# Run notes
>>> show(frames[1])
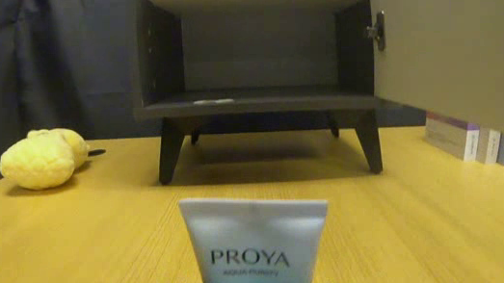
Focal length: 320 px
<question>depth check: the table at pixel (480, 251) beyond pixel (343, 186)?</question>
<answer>nope</answer>
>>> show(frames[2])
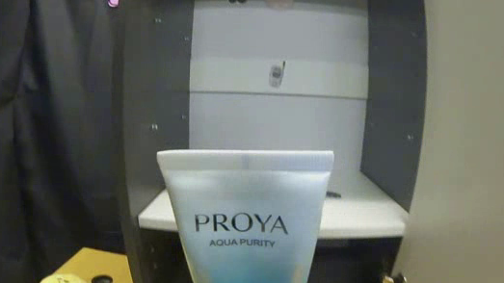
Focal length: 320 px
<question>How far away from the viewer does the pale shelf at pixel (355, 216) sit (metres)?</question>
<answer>0.369 m</answer>
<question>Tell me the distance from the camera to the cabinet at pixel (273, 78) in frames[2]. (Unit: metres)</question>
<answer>0.579 m</answer>
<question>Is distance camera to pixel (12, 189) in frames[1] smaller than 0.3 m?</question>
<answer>nope</answer>
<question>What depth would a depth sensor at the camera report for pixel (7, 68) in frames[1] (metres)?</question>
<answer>0.739 m</answer>
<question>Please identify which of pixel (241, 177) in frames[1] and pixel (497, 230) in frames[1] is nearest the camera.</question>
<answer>pixel (497, 230) in frames[1]</answer>
